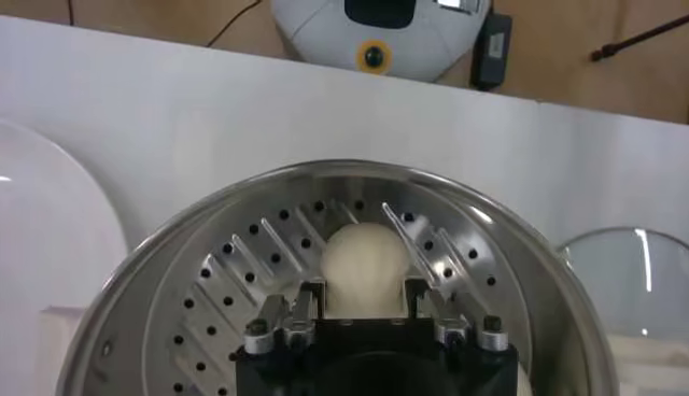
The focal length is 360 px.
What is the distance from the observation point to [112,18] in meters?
1.02

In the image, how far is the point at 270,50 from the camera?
1.06 meters

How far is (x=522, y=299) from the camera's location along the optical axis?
0.833ft

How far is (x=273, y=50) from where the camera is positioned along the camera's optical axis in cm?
105.6

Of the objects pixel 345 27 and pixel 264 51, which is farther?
pixel 264 51

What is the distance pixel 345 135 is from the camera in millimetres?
386

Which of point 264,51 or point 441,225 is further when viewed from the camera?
point 264,51

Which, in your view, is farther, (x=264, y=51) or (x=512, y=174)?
(x=264, y=51)

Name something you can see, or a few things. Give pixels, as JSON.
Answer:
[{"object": "steamer", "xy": [141, 283]}]

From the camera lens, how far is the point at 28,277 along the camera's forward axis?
0.38 meters

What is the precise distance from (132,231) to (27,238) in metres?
0.11

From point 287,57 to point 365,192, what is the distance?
924 mm

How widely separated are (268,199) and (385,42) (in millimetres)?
749

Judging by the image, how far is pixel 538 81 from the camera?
3.738ft

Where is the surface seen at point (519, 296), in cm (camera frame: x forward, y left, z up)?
(25.5, -12.4, -6.6)

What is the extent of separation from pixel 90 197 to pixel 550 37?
4.287 ft

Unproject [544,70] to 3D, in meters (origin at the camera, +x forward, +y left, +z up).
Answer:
(1.137, -0.636, 0.433)

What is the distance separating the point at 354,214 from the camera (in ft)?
0.81
